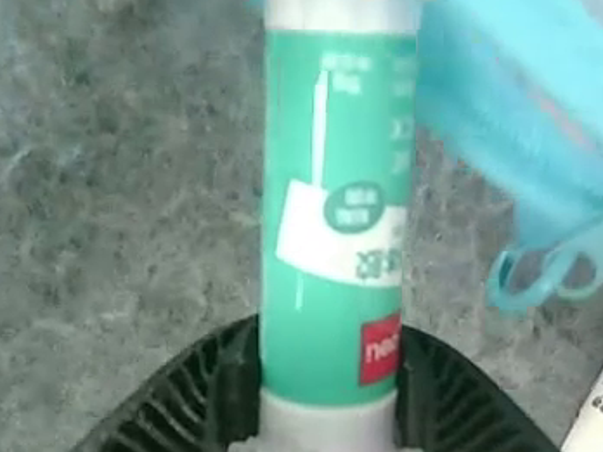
Tell me how far into the scene the glue stick at <330, 239> sits, measured from the camera. Use a full sentence. From the look of it, the glue stick at <330, 239> is 4.1 inches from the camera.
Point <389, 123> — depth? Use a full sentence. In camera coordinates, point <389, 123> has a depth of 4.0 inches.
Please identify which of point <532, 451> and point <14, 213> is nearest the camera. Use a full sentence. Point <532, 451> and point <14, 213> differ in depth, and the closer of them is point <532, 451>.
Tell me the distance from the viewpoint to point <279, 35>. Use a full sentence. Point <279, 35> is at a depth of 3.9 inches.
